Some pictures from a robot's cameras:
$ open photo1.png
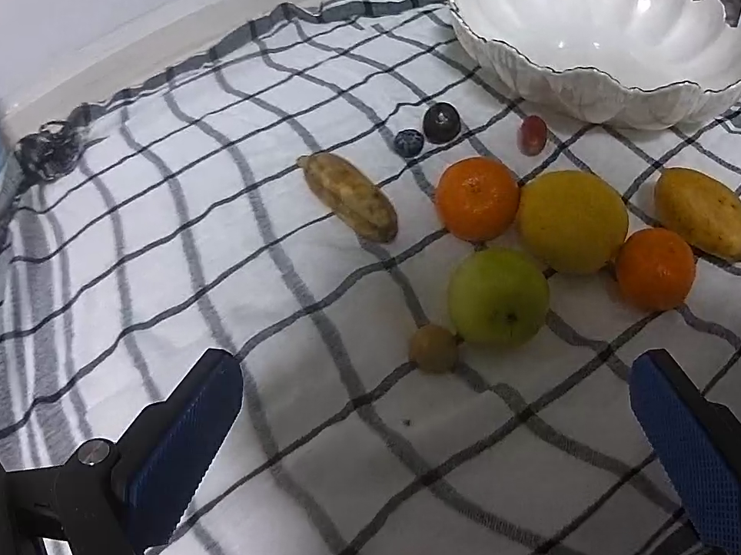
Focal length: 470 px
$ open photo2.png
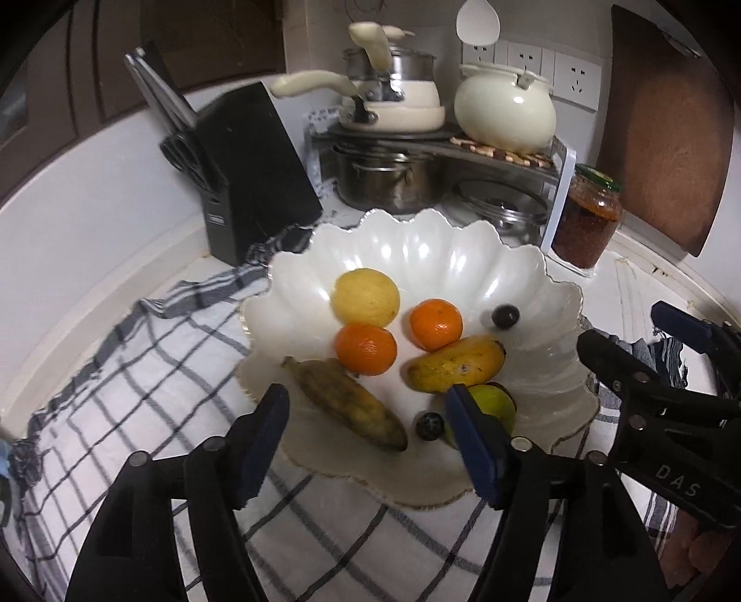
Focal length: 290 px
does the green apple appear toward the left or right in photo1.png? right
